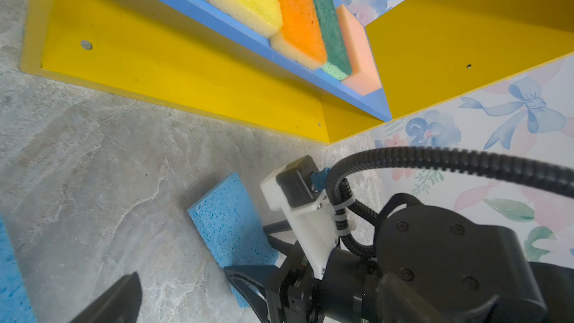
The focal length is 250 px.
Prompt: If the camera image were flipped horizontally, on which side of the green sponge at (337, 66) would the blue sponge at (224, 214) appear, left or right?
Response: right

Prompt: To put a marker next to the green sponge at (337, 66) on the side farthest from the blue sponge at (224, 214), should it go on the right or left of the green sponge at (337, 66) in the photo?
Response: right

Prompt: If y increases upward from the bottom of the image, is the y of the green sponge at (337, 66) minus the y of the blue sponge at (224, 214) positive or negative?
Response: positive

Prompt: If you read the image row by row starting at the bottom edge, which of the green sponge at (337, 66) or the blue sponge at (224, 214) comes up first?
Response: the blue sponge

